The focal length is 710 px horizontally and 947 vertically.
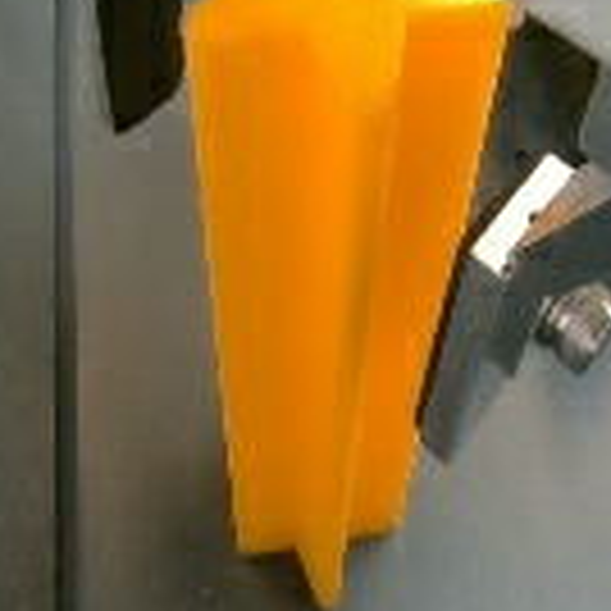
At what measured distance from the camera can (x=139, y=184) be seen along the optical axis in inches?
12.11

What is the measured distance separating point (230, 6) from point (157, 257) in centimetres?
18.1

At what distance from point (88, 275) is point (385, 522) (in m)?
0.140

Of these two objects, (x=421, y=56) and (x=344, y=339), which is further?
(x=344, y=339)

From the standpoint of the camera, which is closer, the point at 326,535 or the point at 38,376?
the point at 326,535

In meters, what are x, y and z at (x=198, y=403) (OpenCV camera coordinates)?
(-0.039, 0.027, 0.256)

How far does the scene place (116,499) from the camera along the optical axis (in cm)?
23.8

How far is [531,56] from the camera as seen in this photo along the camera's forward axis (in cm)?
33.4

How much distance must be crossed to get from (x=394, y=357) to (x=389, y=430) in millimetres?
26

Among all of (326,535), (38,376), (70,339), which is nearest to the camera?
(326,535)

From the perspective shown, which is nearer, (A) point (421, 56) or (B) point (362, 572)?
(A) point (421, 56)

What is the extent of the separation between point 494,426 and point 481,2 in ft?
0.519

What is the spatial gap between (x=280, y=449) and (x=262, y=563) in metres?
0.052

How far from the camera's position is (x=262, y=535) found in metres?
0.222

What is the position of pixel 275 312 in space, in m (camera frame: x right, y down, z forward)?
(-0.007, 0.001, 0.156)

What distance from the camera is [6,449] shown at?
220 millimetres

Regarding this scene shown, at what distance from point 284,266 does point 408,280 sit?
0.028 metres

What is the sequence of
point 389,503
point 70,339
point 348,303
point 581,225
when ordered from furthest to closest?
point 70,339
point 389,503
point 348,303
point 581,225

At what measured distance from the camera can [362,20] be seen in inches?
4.45

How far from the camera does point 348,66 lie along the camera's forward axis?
4.24 inches

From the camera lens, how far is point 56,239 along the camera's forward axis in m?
0.291

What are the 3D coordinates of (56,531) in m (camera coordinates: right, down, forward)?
(-0.083, 0.056, 0.228)

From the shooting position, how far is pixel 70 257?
0.289 m
